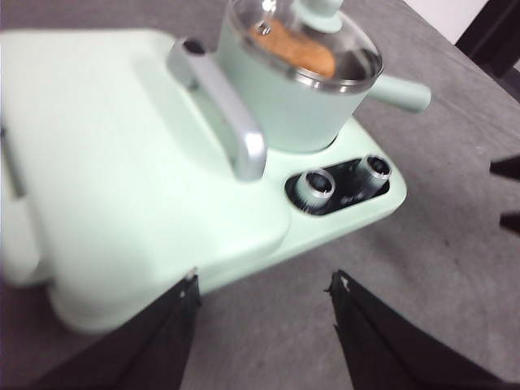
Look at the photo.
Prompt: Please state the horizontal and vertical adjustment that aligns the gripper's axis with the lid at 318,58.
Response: Right 4.9 cm and up 7.0 cm

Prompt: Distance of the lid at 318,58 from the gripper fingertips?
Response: Roughly 28.5 cm

